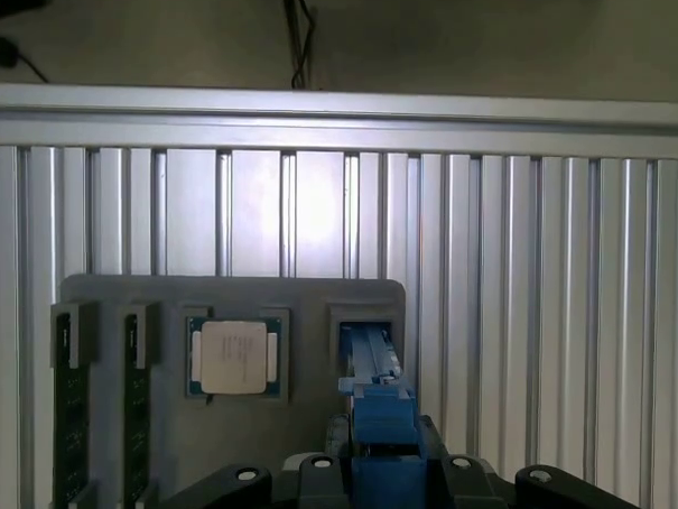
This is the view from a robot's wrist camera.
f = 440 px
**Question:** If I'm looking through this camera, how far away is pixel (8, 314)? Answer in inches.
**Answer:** Looks like 10.6 inches.

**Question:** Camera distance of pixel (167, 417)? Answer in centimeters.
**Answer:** 26.2 centimeters, roughly.

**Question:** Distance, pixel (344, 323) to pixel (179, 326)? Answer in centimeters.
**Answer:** It's about 9.7 centimeters.

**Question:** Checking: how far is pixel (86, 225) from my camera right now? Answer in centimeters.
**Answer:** I'd estimate 27.1 centimeters.

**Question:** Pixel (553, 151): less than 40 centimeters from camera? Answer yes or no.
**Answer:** yes

